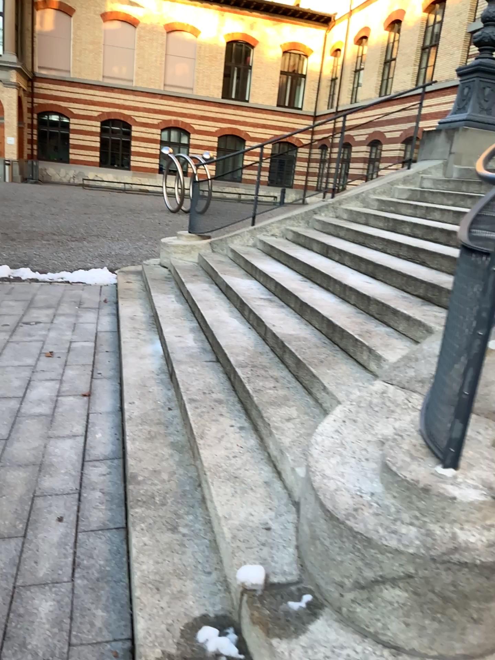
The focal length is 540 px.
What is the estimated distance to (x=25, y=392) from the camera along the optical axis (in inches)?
146

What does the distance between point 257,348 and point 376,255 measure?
61.3 inches

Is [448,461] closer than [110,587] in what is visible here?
Yes

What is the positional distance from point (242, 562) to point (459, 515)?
30.9 inches

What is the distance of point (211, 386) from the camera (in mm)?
3271

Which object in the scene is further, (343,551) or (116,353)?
(116,353)

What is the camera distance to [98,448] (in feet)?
9.96

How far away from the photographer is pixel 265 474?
7.84ft

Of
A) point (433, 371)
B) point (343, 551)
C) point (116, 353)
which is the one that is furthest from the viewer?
point (116, 353)

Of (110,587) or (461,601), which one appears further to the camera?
(110,587)

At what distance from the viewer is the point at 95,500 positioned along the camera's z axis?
2.57 meters

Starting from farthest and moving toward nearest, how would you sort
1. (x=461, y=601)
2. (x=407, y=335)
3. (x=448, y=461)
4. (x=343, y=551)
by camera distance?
(x=407, y=335) → (x=448, y=461) → (x=343, y=551) → (x=461, y=601)

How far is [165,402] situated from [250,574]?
5.62 ft

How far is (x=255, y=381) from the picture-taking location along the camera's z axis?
10.0 ft

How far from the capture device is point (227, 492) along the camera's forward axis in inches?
88.6

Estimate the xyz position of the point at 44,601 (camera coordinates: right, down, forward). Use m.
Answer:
(-0.74, 1.02, 1.98)

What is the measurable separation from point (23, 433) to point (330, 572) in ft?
7.17

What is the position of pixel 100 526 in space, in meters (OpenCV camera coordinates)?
(-0.65, 0.90, 2.39)

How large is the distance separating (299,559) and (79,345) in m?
3.24

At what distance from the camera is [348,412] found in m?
2.25

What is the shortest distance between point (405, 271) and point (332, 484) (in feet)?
8.06

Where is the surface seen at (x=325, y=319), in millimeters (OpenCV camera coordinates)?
(527, -21, 3637)

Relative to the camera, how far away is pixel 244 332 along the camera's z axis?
394 cm
